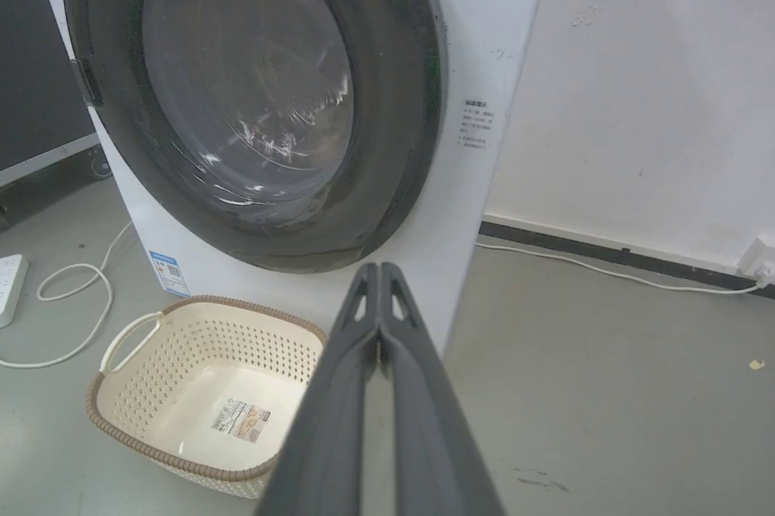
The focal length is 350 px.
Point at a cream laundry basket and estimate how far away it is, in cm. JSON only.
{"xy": [196, 399], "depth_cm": 59.9}
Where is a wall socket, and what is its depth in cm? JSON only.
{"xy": [765, 251], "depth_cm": 77.3}
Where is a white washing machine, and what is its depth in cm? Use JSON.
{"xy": [300, 112], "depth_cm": 45.0}
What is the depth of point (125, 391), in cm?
50.7
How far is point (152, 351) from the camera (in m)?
0.549
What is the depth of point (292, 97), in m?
0.443
